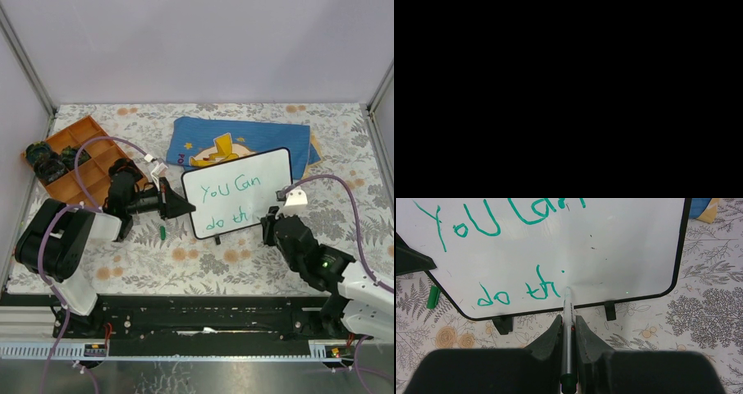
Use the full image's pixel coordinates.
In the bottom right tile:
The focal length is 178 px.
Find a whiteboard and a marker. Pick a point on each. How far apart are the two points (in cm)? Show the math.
Whiteboard: at (625, 243), depth ≈ 19.1 cm
Marker: at (567, 339), depth ≈ 11.2 cm
Difference in the image plane ≈ 10.5 cm
Depth difference = 19.1 - 11.2 = 7.9 cm
Distance = √(difference in the image plane² + depth difference²) = √(10.5² + 7.9²) = 13.1 cm
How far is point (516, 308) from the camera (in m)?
0.251
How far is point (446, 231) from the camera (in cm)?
18.7
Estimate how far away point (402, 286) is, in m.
0.339
